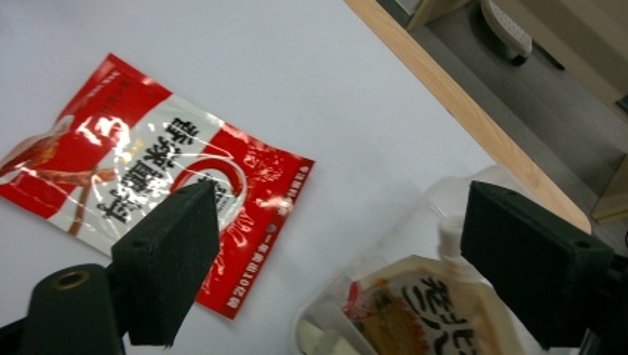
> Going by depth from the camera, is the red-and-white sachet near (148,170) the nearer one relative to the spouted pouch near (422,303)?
no
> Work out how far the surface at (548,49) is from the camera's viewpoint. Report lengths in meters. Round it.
1.17
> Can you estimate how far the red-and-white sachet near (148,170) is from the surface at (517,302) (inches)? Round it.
11
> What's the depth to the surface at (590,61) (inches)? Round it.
43
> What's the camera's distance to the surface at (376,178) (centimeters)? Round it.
35
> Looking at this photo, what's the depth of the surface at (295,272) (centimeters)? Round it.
28
